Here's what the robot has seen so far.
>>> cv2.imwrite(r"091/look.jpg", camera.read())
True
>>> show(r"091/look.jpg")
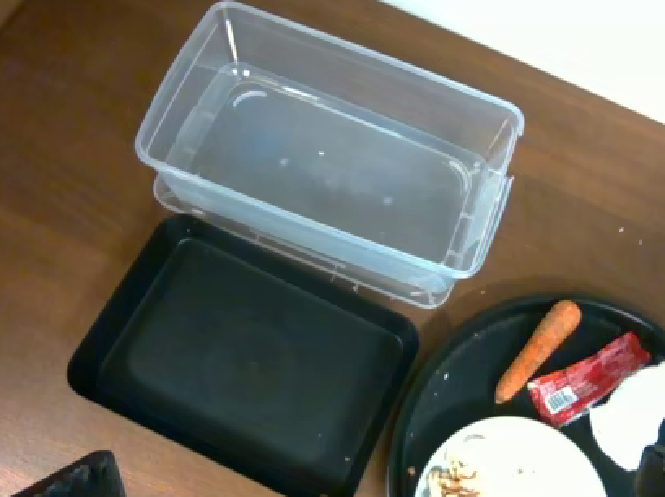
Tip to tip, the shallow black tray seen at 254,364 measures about 280 mm.
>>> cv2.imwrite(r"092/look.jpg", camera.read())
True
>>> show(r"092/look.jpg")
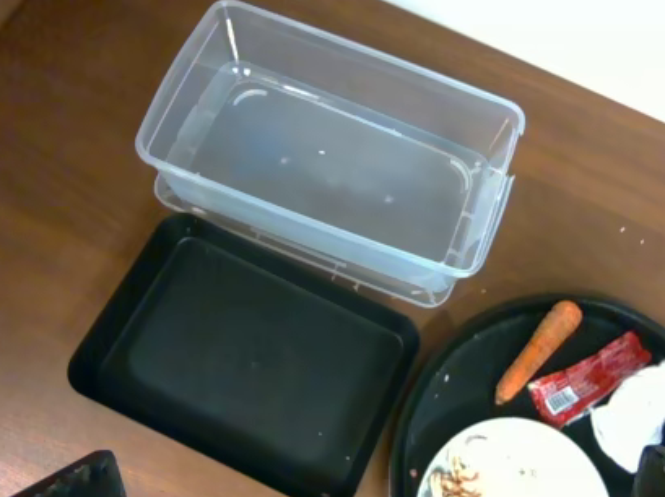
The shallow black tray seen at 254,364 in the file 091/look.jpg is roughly 196 mm across.
